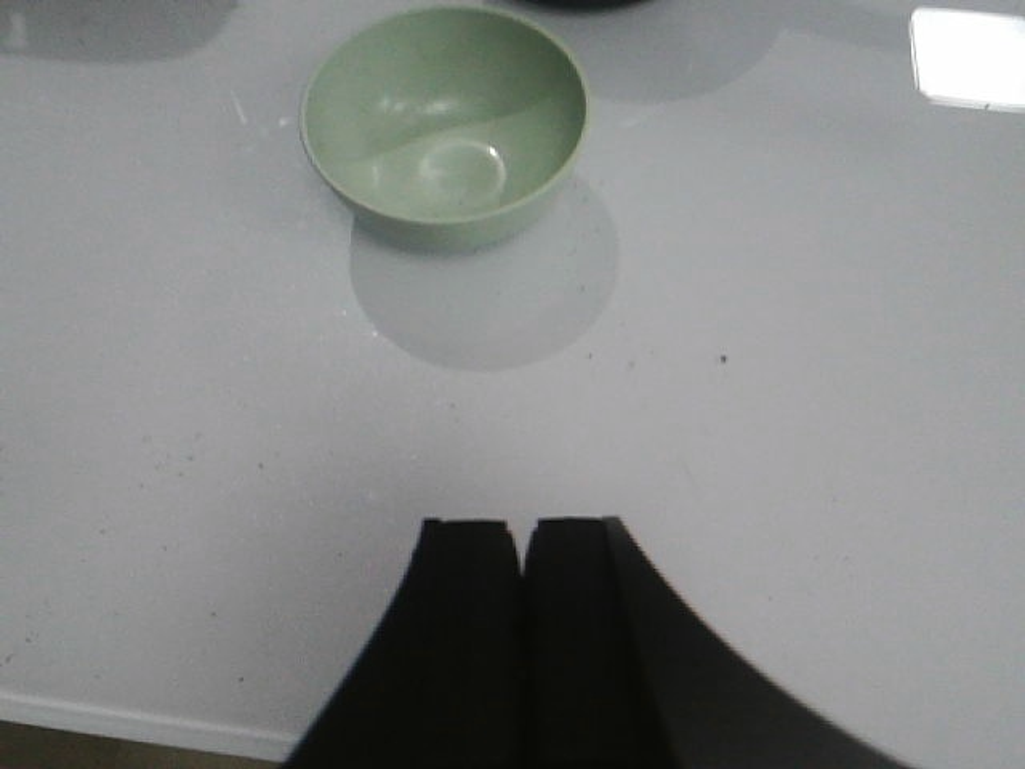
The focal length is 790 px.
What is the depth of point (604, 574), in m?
0.101
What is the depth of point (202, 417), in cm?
36.3
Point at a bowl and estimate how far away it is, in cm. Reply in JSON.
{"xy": [446, 116], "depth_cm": 44.3}
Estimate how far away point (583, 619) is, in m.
0.092
